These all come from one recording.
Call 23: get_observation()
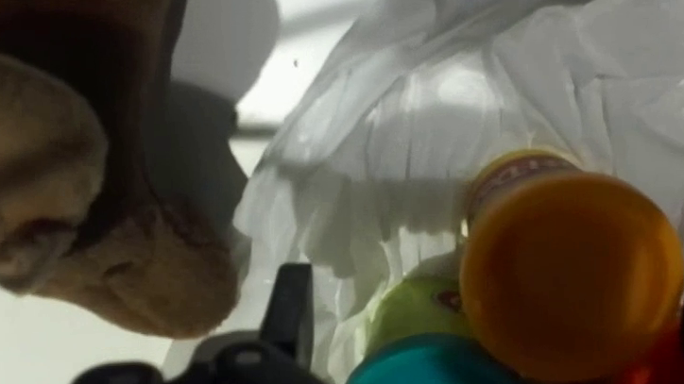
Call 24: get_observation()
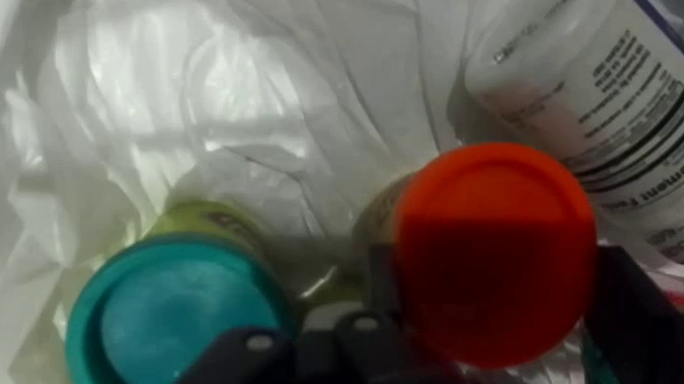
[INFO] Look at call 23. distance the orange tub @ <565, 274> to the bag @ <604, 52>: 7.2 centimetres
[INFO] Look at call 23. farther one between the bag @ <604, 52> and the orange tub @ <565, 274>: The bag
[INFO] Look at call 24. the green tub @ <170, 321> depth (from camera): 15.6 centimetres
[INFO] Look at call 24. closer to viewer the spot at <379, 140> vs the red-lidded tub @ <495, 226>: The red-lidded tub @ <495, 226>
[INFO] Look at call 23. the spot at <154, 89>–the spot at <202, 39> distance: 2.1 centimetres
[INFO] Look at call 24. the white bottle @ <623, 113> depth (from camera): 15.9 centimetres
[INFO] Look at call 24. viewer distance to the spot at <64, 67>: 18.1 centimetres
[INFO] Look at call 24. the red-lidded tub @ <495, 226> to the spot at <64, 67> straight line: 11.6 centimetres
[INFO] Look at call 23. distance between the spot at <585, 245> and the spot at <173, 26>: 12.7 centimetres
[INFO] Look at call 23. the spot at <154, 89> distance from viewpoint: 20.5 centimetres
